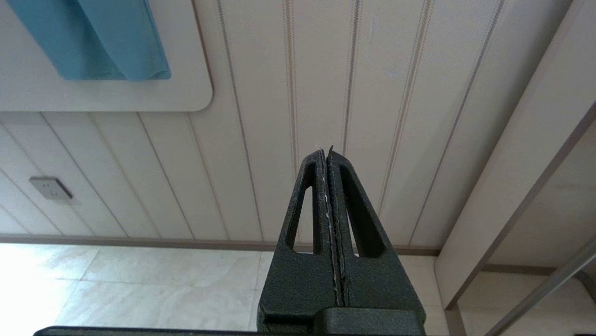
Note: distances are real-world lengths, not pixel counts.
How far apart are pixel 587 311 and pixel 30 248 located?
6.082 ft

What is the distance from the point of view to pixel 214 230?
97.0 cm

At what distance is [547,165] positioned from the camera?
487mm

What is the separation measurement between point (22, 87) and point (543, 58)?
1014 millimetres

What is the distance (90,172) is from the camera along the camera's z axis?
31.76 inches

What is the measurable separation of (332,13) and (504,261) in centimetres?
95.9

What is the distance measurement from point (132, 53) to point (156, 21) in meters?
0.069

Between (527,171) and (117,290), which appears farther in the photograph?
(117,290)

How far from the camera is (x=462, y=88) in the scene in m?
0.595

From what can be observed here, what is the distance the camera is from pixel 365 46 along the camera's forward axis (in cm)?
54.7

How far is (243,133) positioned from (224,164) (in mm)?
117

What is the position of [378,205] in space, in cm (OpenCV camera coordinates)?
(23.2, 9.4, 84.8)

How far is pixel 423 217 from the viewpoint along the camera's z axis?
2.862 feet

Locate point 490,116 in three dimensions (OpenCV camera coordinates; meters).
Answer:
(0.416, -0.120, 0.633)

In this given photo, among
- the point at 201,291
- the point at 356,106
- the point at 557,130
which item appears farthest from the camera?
the point at 201,291

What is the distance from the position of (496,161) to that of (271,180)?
1.731 ft

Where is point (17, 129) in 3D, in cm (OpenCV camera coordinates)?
(-68.2, -10.5, 71.9)

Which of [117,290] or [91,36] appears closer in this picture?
[91,36]

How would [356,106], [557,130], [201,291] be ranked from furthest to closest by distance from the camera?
[201,291] > [356,106] > [557,130]

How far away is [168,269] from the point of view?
968 millimetres

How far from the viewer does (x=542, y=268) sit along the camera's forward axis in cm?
96.3

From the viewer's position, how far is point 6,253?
108.1 cm

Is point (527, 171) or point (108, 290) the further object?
point (108, 290)
